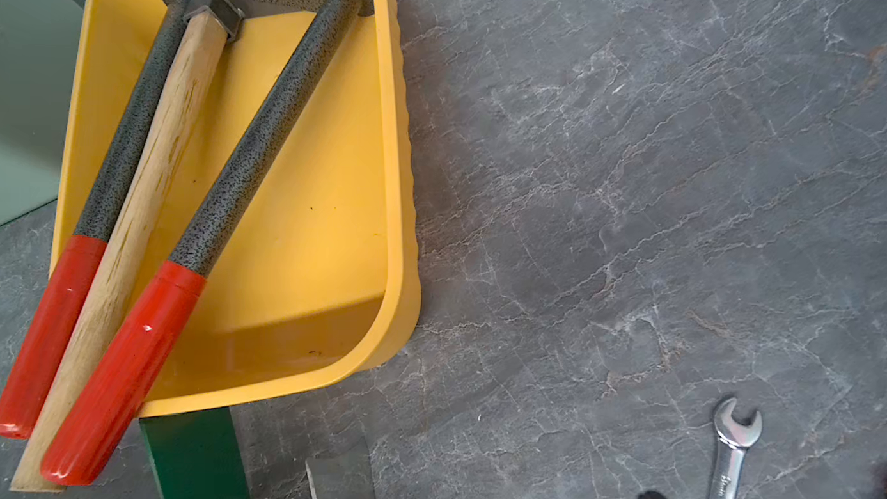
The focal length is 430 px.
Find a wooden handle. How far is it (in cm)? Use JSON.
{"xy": [197, 57], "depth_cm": 33.5}
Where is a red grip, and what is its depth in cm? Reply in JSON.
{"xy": [121, 382], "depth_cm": 21.6}
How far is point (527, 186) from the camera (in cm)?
27.4
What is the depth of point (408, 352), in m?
0.27
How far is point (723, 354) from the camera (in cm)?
22.3
